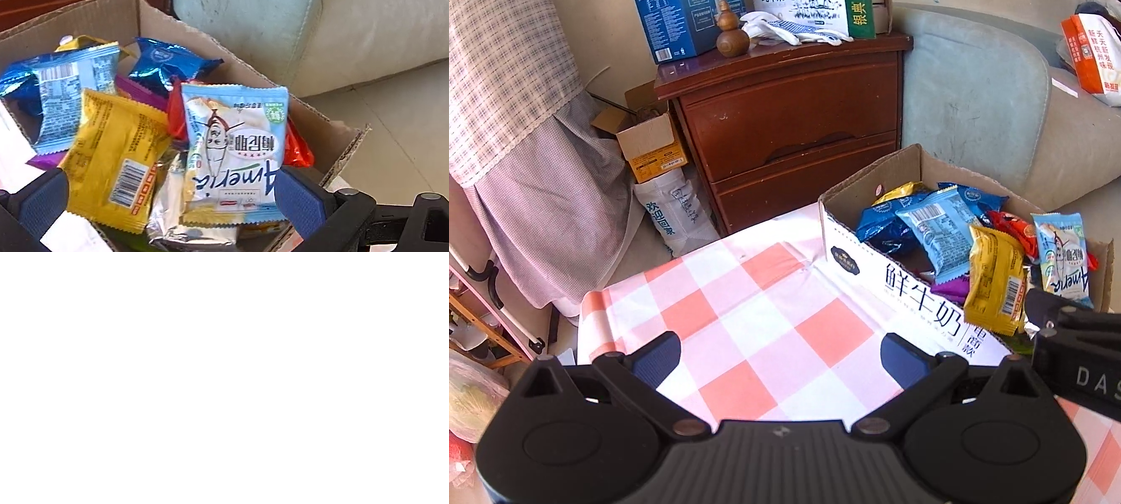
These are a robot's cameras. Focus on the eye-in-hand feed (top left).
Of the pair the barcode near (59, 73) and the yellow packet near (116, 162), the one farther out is the barcode.
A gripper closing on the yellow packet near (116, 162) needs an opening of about 6.0 cm.
